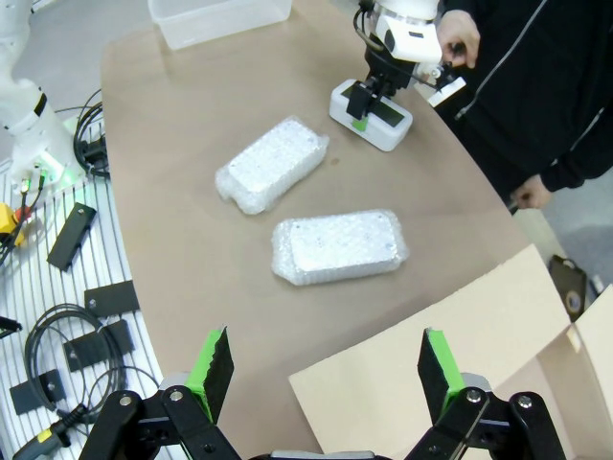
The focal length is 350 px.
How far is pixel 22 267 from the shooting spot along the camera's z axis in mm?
598

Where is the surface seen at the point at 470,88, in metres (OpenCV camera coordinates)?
(0.332, -0.303, 0.609)

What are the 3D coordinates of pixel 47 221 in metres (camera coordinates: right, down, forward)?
(-0.597, -0.037, 0.643)

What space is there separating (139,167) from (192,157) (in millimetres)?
97

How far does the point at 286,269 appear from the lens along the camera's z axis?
16.84 inches

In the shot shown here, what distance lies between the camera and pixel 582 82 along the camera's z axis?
16.10 inches

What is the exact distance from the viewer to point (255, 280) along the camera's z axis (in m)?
0.47

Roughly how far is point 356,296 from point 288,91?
1.306 feet

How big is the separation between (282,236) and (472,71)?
0.51 metres

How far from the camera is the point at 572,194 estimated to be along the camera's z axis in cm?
167.6

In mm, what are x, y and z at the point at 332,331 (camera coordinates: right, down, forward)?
(34, 122, 445)

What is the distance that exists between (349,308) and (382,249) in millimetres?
91

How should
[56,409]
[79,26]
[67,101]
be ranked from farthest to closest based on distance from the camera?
[79,26] > [67,101] > [56,409]

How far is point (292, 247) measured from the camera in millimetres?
433

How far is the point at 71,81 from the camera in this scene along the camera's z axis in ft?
5.95

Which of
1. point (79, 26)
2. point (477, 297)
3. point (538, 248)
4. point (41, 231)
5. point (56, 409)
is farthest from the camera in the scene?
point (79, 26)

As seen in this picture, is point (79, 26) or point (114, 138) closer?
point (114, 138)

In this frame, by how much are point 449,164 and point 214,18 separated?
1.844ft

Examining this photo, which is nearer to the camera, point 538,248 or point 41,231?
point 41,231

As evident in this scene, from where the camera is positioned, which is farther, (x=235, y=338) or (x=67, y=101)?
(x=67, y=101)

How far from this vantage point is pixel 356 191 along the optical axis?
1.746 ft

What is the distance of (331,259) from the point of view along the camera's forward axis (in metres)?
0.43

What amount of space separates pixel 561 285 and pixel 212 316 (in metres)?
1.74
